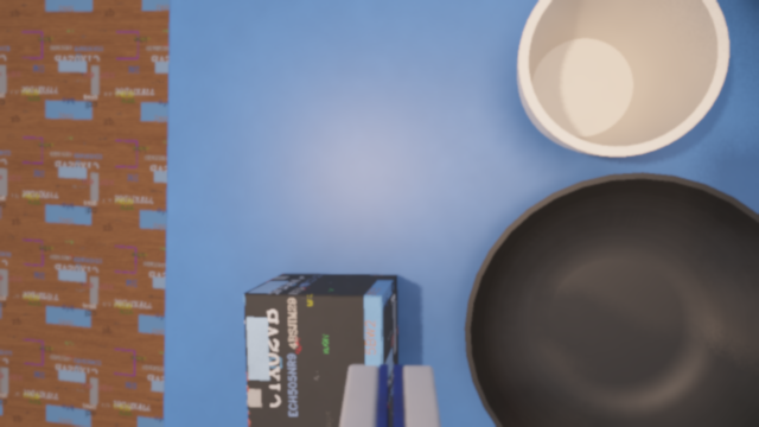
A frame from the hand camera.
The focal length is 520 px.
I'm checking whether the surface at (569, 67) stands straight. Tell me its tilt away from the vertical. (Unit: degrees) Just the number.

90

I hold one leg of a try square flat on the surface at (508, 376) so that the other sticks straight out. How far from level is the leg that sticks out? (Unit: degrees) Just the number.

46

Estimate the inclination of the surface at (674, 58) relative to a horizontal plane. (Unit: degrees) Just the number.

82

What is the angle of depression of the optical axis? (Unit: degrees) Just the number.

80

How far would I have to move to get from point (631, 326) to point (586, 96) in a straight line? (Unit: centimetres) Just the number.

13.1

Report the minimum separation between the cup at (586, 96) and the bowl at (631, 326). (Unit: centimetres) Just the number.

1.1

